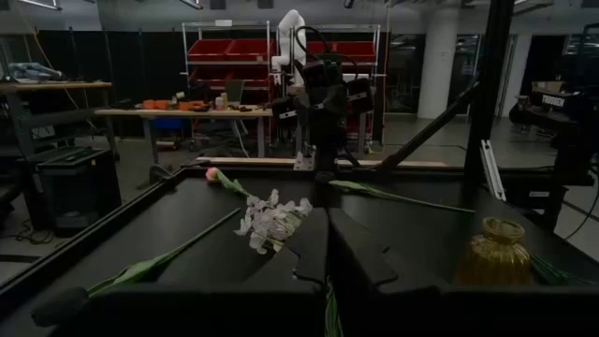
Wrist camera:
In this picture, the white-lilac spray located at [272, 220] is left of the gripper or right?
With respect to the fingers, the white-lilac spray located at [272, 220] is located on the left.

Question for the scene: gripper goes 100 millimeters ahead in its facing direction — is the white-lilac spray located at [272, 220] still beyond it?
yes

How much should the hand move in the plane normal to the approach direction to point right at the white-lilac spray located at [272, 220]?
To line the gripper up with the white-lilac spray located at [272, 220] in its own frame, it should move 53 millimeters left and 163 millimeters down.

